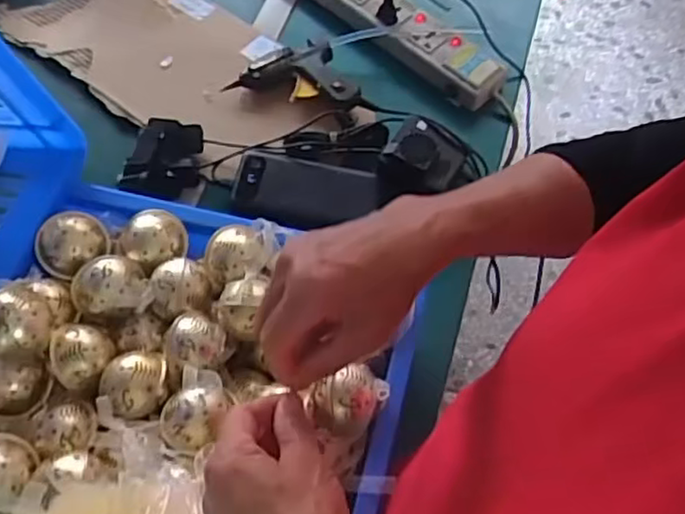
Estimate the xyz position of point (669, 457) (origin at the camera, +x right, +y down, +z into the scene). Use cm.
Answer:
(11.7, 7.1, 24.1)

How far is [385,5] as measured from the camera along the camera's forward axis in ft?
2.60

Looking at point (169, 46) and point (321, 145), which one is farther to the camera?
point (169, 46)

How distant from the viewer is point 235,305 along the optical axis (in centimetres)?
54.5

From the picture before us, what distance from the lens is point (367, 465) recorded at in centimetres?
51.8

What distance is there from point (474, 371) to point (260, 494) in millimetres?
1098

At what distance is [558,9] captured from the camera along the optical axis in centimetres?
173.1

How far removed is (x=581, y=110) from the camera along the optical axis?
5.323 ft

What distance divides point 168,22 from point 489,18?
15.51 inches

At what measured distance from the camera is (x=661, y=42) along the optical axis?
1.66 m

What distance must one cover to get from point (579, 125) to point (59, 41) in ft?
3.96

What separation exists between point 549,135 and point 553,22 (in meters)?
0.33

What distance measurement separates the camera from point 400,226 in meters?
0.37

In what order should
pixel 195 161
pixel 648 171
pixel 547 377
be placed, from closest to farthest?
pixel 547 377 < pixel 648 171 < pixel 195 161

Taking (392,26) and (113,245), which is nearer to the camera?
(113,245)

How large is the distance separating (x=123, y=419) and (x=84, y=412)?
0.126 ft

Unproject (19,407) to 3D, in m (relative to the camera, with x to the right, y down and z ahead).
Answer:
(-0.260, 0.121, 0.544)

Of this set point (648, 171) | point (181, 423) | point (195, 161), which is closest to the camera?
point (648, 171)

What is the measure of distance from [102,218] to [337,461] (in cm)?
31.3

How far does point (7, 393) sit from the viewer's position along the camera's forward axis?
53.5cm

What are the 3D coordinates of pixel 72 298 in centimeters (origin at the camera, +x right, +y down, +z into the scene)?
(-23.2, 3.5, 58.0)

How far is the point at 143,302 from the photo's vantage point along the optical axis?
56.5cm

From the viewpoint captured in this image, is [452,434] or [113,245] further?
[113,245]
